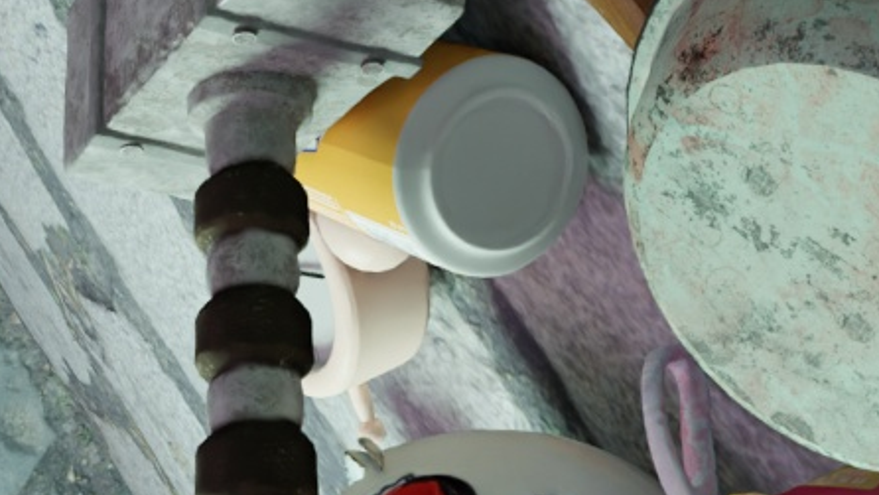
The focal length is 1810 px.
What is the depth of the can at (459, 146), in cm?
68.7
